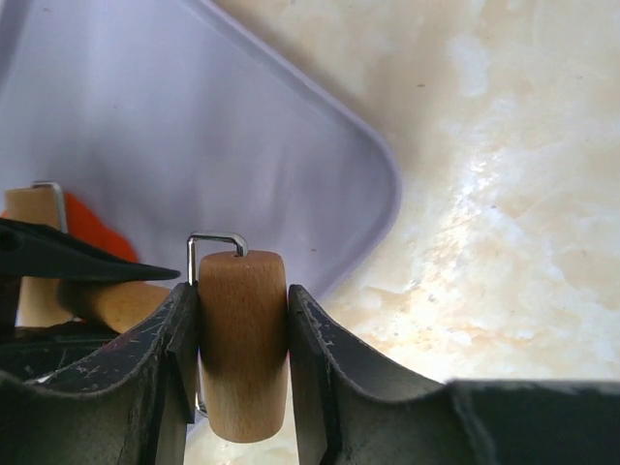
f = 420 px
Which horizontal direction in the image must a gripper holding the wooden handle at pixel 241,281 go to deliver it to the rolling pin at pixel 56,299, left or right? Left
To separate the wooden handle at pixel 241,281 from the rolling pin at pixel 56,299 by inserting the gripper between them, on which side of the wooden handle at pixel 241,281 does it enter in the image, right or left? Left
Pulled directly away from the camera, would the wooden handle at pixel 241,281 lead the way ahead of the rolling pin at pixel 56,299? No
